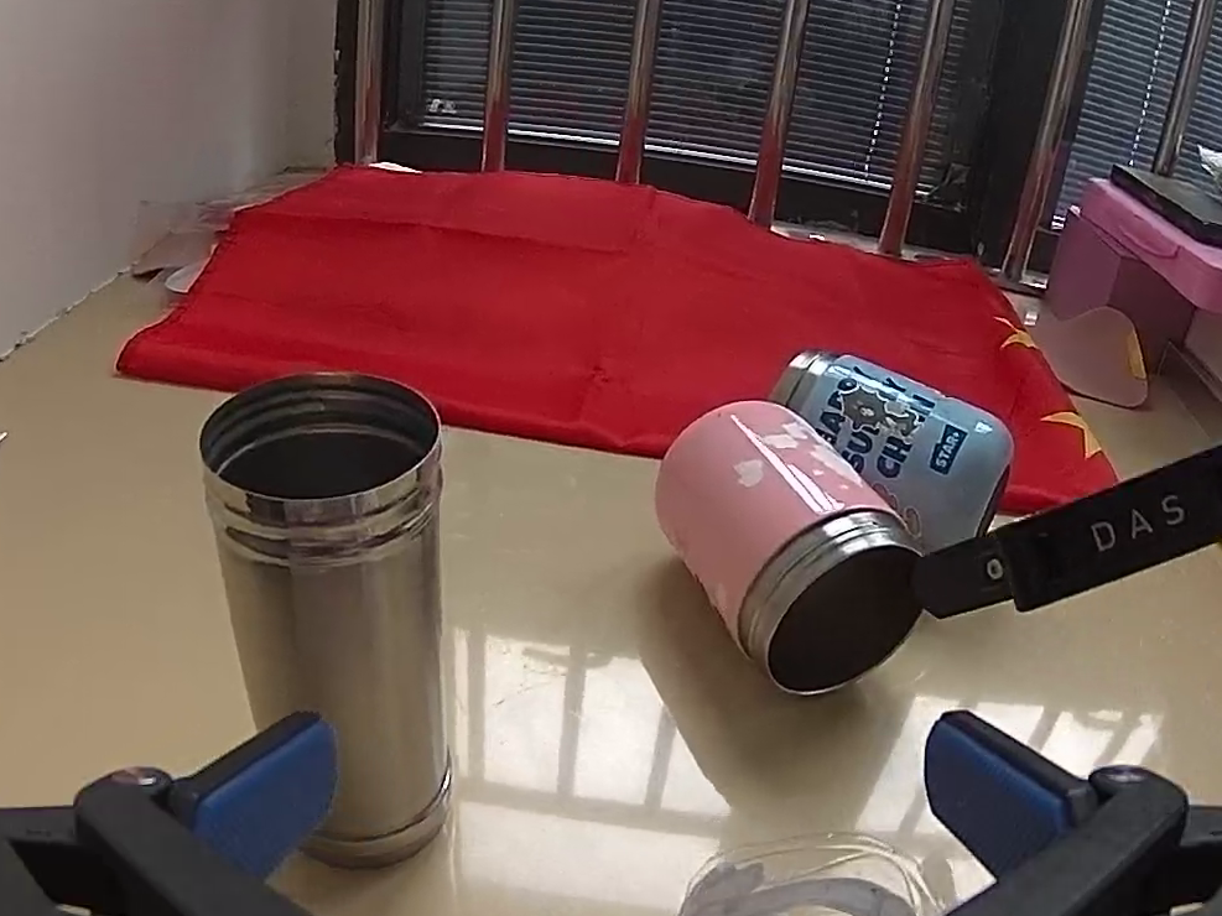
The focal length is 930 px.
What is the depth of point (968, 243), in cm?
90.0
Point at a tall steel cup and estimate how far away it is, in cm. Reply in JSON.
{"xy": [365, 624], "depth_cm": 22.9}
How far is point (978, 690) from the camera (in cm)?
38.4
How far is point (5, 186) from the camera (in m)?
0.502
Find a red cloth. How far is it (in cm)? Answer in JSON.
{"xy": [545, 305], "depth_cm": 60.6}
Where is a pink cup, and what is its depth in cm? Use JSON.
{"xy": [799, 556], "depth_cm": 33.5}
